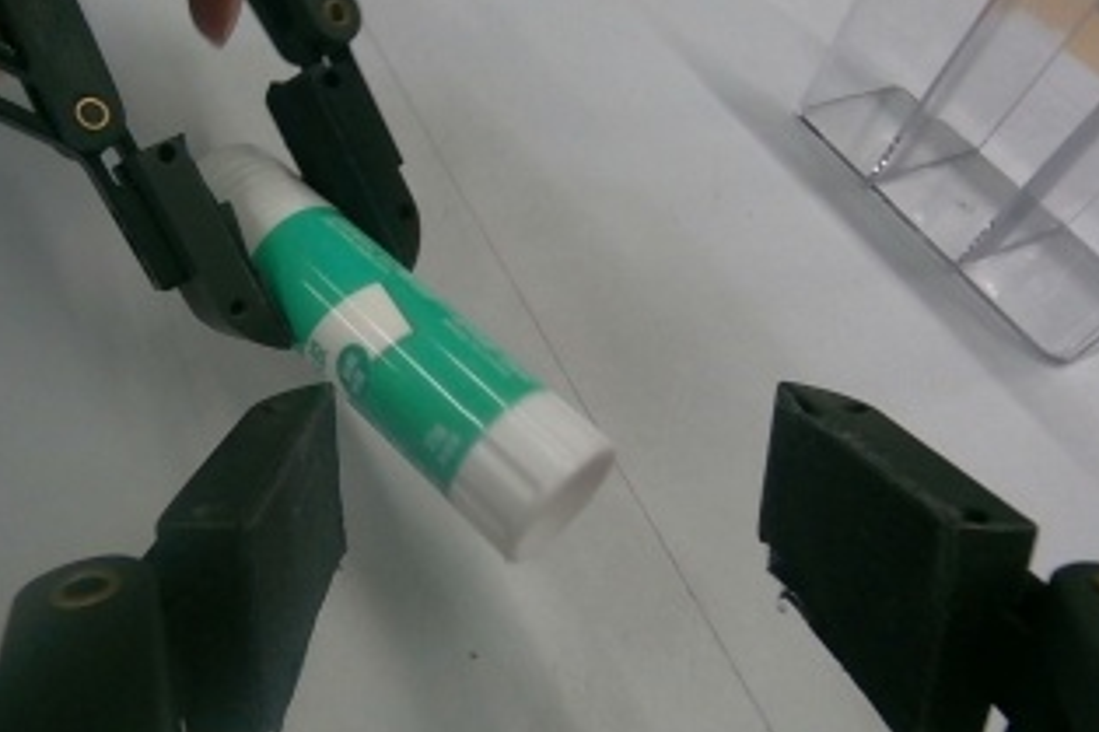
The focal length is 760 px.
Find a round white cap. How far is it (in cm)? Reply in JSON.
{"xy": [540, 457], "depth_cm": 11.5}
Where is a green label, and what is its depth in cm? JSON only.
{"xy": [432, 383], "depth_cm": 12.0}
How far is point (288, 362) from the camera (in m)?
0.19
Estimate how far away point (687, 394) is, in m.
0.20
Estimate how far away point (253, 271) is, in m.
0.14
